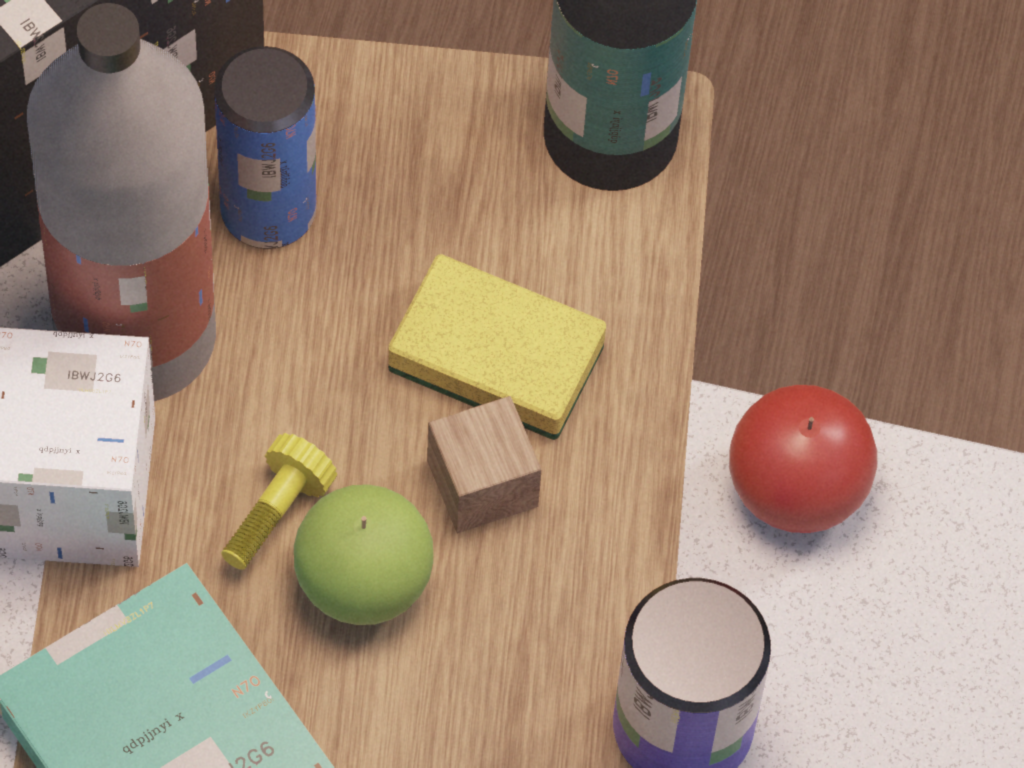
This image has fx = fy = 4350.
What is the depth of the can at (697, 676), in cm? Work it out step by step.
Actual size ≈ 7.3 cm
Edge pixels: (620, 665), (763, 686)
Size in pixels = √((763 − 620)² + (686 − 665)²) = 145 px
Distance from the camera = focal length × actual size / size in pixels = 4350 × 7.3 / 145 = 219.0 cm
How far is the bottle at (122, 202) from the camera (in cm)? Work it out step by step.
Actual size ≈ 8.6 cm
Edge pixels: (38, 207), (208, 197)
Size in pixels = √((208 − 38)² + (207 − 197)²) = 170 px
Distance from the camera = focal length × actual size / size in pixels = 4350 × 8.6 / 170 = 220.1 cm
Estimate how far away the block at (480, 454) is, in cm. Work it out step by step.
Actual size ≈ 6.3 cm
Edge pixels: (466, 410), (502, 518)
Size in pixels = √((502 − 466)² + (518 − 410)²) = 114 px
Distance from the camera = focal length × actual size / size in pixels = 4350 × 6.3 / 114 = 240.4 cm
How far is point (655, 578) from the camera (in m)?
2.314
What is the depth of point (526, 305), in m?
2.355
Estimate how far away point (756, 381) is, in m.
3.146
